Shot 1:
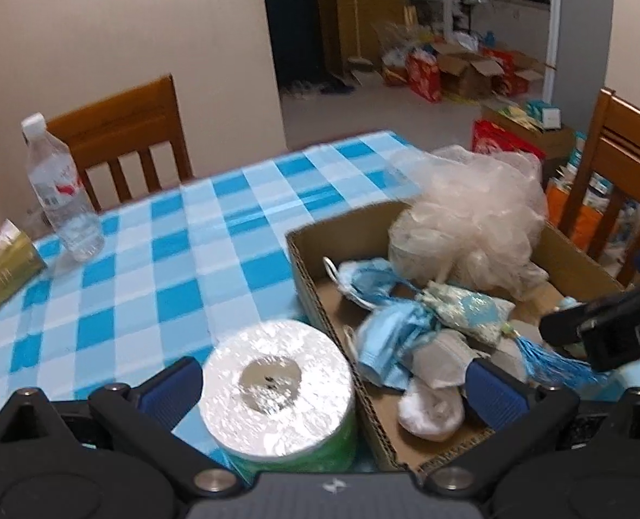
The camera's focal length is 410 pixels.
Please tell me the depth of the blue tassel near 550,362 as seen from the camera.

Around 10.3 inches.

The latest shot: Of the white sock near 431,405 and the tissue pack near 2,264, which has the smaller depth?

The white sock.

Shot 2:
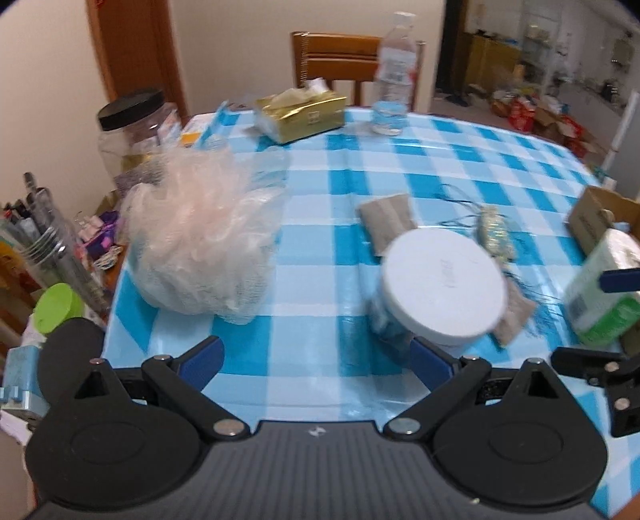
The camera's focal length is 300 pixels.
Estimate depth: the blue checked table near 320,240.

Around 12.2 inches.

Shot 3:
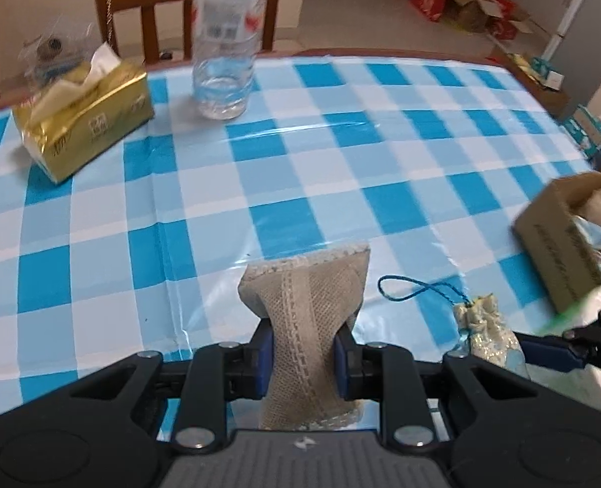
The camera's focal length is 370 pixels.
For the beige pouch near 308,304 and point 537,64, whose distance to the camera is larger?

Point 537,64.

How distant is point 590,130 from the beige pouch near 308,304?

Around 68.9 inches.

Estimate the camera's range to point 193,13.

Around 10.7 inches.

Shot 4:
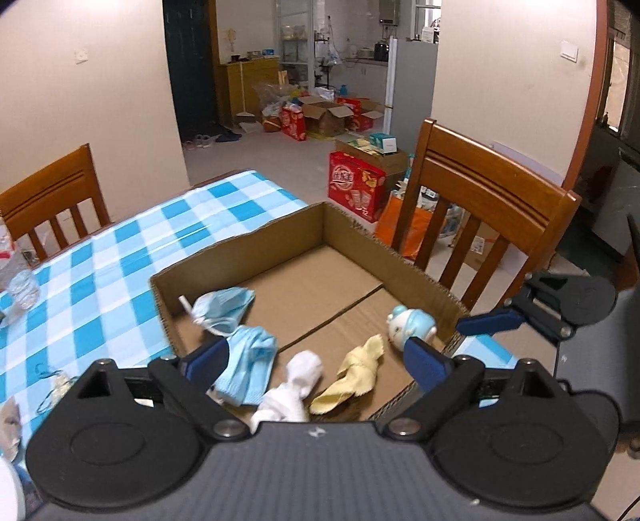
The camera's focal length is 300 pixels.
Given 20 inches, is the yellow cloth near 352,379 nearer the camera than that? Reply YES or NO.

YES.

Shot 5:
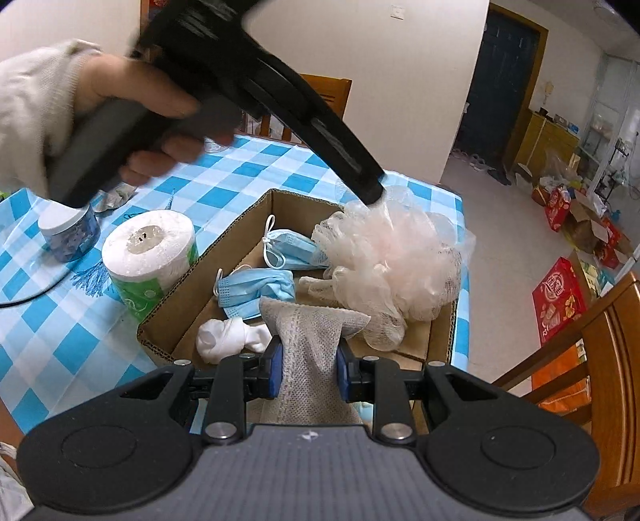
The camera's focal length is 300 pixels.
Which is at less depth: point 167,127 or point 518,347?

Point 167,127.

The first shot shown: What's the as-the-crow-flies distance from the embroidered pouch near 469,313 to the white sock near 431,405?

Around 3.2 inches.

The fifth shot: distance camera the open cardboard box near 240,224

Around 12.9 inches.

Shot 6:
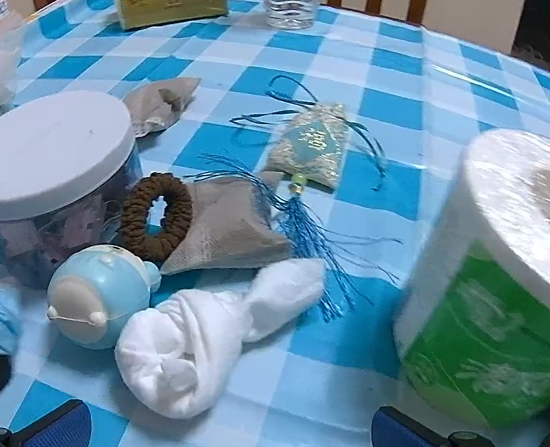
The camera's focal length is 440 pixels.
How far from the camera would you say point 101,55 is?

Around 17.0 inches.

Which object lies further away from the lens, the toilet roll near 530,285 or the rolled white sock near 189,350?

The rolled white sock.

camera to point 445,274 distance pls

Around 6.0 inches.

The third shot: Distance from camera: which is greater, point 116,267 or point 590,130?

Point 590,130.

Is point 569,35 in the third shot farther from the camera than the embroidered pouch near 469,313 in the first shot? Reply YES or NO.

YES.

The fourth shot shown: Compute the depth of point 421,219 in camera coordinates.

Around 57.9 inches.

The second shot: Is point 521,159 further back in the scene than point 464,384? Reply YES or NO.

YES.

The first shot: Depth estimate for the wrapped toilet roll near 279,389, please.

Around 9.1 inches.

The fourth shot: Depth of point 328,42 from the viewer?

Around 129.9 inches.

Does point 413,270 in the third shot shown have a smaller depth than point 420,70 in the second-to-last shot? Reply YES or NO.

YES.

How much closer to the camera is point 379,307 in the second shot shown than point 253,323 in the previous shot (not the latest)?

3.5 inches.

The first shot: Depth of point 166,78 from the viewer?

Around 31.3 inches.

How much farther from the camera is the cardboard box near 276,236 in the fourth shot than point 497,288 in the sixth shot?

9.7 inches.

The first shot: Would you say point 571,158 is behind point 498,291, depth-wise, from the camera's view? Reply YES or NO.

YES.

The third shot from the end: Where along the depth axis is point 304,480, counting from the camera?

Around 1.7 inches.

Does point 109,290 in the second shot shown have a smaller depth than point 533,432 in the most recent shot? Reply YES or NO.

NO.

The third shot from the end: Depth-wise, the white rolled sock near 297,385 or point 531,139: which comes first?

The white rolled sock near 297,385.

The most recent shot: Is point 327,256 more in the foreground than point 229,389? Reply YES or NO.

NO.

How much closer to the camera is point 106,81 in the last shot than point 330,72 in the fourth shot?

129.1 inches.

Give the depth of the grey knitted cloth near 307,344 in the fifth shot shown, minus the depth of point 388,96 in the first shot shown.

-114.4 inches.

